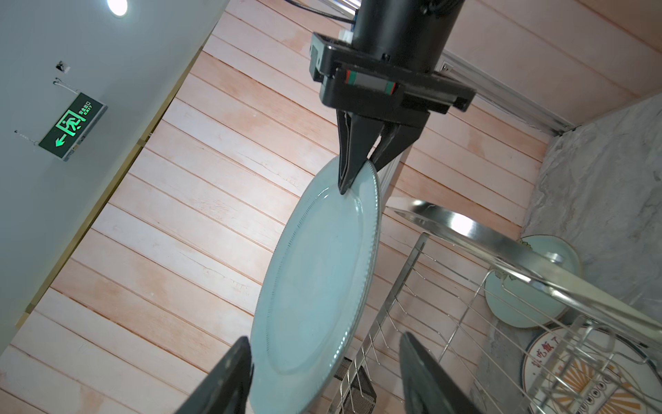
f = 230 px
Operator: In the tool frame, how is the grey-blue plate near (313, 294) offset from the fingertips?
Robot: left: 0.7cm, down: 6.5cm, forward: 9.4cm
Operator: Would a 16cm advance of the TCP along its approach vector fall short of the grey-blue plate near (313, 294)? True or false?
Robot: false
